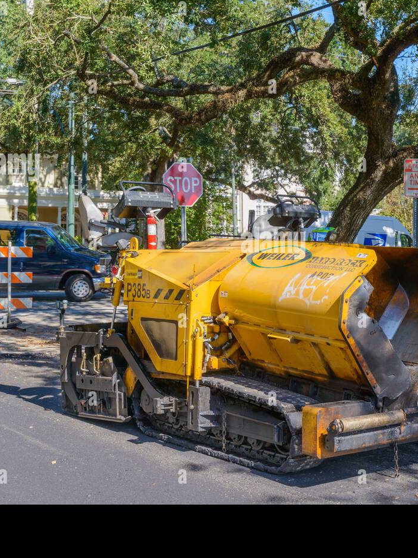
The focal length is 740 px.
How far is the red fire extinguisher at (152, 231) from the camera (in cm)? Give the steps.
Opposite edges: (151, 213), (152, 249)
Actual size: about 38.5 cm
Size in pixels = sqrt((152 - 151)^2 + (249 - 213)^2) = 36 px
Depth = focal length * actual size / size in pixels = 740 * 38.5 / 36 = 791.4 cm
